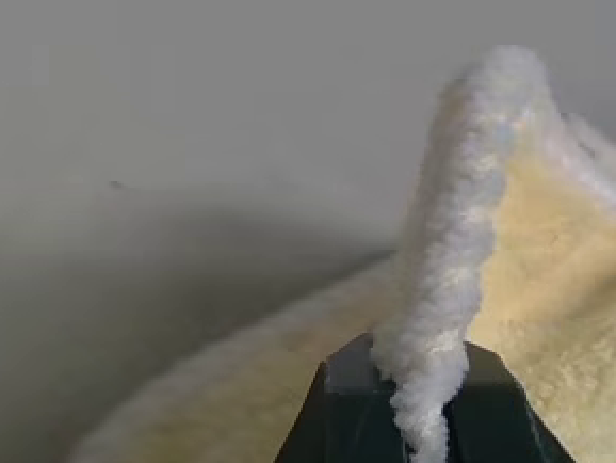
Of the spot at x=58, y=308 and the spot at x=273, y=107, which lies nearer to the camera? Reply in plain English.
Answer: Depth-wise, of the spot at x=58, y=308 and the spot at x=273, y=107, the nearer is the spot at x=58, y=308.
Where along the depth axis is the spot at x=465, y=131, counting from the camera? Reply in plain English.
Answer: Along the camera's viewing axis, the spot at x=465, y=131 is 8.6 cm out.
Say the depth of the spot at x=60, y=385. Reply in plain English.
Answer: The range from the camera to the spot at x=60, y=385 is 13.7 cm.
Between the spot at x=465, y=131 and the spot at x=290, y=109, what's the distance? Reply in plain English.
Answer: The real-world distance between the spot at x=465, y=131 and the spot at x=290, y=109 is approximately 14.1 cm.
Please identify which of the spot at x=290, y=109 and the spot at x=156, y=195 is nearest the camera. Reply in plain English.
Answer: Weighing the spot at x=290, y=109 against the spot at x=156, y=195 for camera distance, the nearer is the spot at x=156, y=195.
Is the gap between the camera and the spot at x=339, y=176 smaller than 10 cm? (yes/no)
Answer: No
How far are the spot at x=273, y=107 and the spot at x=58, y=308 from each other? Reply in plain English.
Answer: The straight-line distance between the spot at x=273, y=107 and the spot at x=58, y=308 is 9.3 cm.
